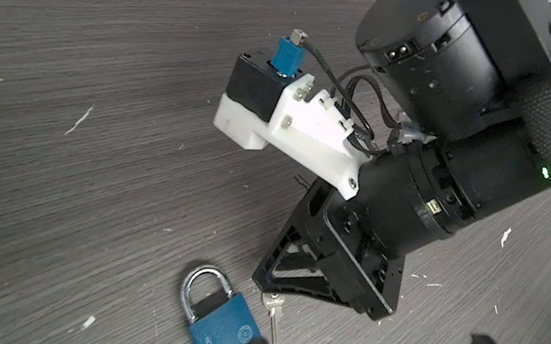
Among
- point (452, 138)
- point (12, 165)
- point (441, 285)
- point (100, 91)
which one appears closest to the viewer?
point (452, 138)

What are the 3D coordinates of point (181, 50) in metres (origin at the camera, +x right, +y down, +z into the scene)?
(-0.071, -0.092, 0.320)

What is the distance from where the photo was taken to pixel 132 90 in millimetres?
297

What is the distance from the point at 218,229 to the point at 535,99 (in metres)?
0.228

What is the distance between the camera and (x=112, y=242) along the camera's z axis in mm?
265

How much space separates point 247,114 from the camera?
0.213m

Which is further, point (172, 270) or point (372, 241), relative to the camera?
point (172, 270)

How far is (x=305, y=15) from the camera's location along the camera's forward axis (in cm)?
38.8

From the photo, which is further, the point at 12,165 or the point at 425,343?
the point at 425,343

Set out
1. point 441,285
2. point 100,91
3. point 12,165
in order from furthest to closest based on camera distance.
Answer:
point 441,285, point 100,91, point 12,165

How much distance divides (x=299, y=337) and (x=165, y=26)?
25.2cm

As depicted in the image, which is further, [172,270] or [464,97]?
[172,270]

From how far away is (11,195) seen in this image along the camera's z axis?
25.4 cm

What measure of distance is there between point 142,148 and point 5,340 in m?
0.119

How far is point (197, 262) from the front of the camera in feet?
0.919

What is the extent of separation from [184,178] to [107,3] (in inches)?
5.38

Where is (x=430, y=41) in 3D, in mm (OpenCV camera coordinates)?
(54, -43, 118)

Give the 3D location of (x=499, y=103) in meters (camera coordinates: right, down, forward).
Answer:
(0.088, -0.025, 0.129)

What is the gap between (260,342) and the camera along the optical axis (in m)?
0.087

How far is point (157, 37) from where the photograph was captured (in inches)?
12.41

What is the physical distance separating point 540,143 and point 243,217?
8.62 inches

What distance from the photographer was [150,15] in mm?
319

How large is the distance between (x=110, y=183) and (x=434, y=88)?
220 mm
